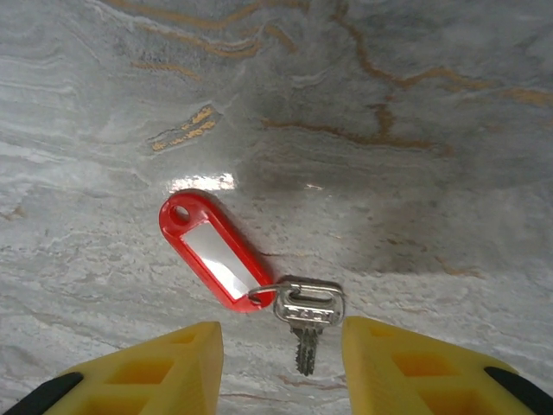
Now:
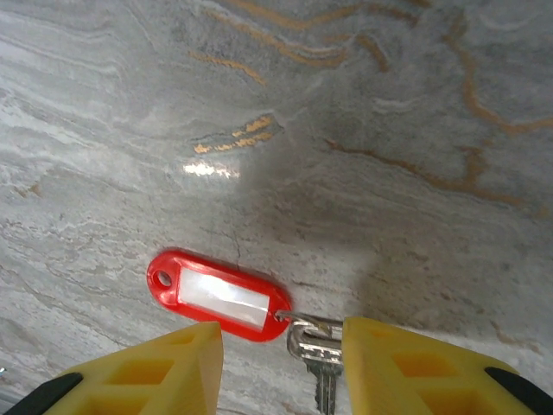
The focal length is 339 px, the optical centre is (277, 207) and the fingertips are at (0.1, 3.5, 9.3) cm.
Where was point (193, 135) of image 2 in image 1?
[148, 135]
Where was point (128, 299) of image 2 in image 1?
[120, 301]
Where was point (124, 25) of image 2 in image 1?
[73, 48]
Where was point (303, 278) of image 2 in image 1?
[269, 249]
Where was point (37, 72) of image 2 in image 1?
[4, 102]
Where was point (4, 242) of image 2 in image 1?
out of view
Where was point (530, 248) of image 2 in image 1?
[448, 183]
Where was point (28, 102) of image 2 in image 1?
[1, 131]
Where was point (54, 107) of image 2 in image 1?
[24, 131]
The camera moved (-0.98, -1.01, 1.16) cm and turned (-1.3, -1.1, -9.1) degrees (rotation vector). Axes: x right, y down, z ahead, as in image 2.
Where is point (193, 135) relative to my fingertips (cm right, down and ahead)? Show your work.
Same point in image 1: (148, 135)
Lens distortion: small
Without the rotation = (148, 135) rotated by (1.3, 1.1, 9.1) degrees = (168, 108)
Parallax in y = 108 - 135 = -27 px
Pixels from centre = 108 - 207 = -99 px
Depth = (focal length × move down - pixels from centre × move ahead) / parallax = (339 × (-1.01) - (-99) × 1.16) / (-27) = (-342.39 - (-114.84)) / (-27) = -227.55 / (-27) = 8.4 cm
Right of the camera = (x - centre x) × depth / focal length = (193 - 277) × 8.4 / 339 = -2.1 cm
Down from the camera = (y - centre y) × depth / focal length = (135 - 207) × 8.4 / 339 = -1.8 cm
From the fingertips = (right, down, depth) - fingertips = (-2.1, -1.8, 8.4) - (0.1, 3.5, 9.3) = (-2.2, -5.3, -0.9) cm
Between the fingers? no
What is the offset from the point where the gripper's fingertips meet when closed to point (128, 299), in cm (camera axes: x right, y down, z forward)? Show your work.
Same point in image 1: (120, 301)
Lens distortion: small
Without the rotation = (120, 301) rotated by (1.3, 1.1, 9.1) degrees = (117, 267)
Parallax in y = 267 - 299 = -32 px
Pixels from centre = 267 - 207 = 60 px
Depth = (focal length × move down - pixels from centre × move ahead) / parallax = (339 × (-1.01) - 60 × 1.16) / (-32) = (-342.39 - 69.6) / (-32) = -411.99 / (-32) = 12.9 cm
Right of the camera = (x - centre x) × depth / focal length = (128 - 277) × 12.9 / 339 = -5.7 cm
Down from the camera = (y - centre y) × depth / focal length = (299 - 207) × 12.9 / 339 = 3.5 cm
From the fingertips = (right, down, depth) - fingertips = (-5.7, 3.5, 12.9) - (0.1, 3.5, 9.3) = (-5.8, 0.0, 3.6) cm
Between the fingers? no
